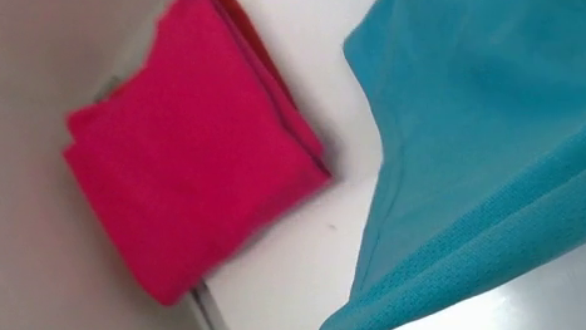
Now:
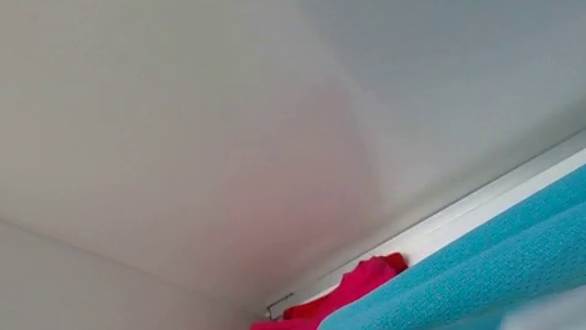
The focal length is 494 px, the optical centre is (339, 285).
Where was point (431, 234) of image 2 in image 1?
out of view
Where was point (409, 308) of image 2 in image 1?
moved
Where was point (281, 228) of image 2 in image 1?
out of view
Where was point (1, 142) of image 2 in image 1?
out of view
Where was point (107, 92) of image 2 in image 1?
out of view
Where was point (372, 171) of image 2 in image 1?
out of view
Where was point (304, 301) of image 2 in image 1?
[124, 76]
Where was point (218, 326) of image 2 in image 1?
[16, 122]
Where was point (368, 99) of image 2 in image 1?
out of view
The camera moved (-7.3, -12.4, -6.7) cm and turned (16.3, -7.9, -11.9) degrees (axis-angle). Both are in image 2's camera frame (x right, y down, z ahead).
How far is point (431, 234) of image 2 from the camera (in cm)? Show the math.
In image 1: out of view, so can't triangulate
Depth ≈ 60.7 cm
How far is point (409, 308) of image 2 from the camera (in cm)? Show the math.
In image 1: it moved, so can't triangulate
Depth ≈ 14.2 cm
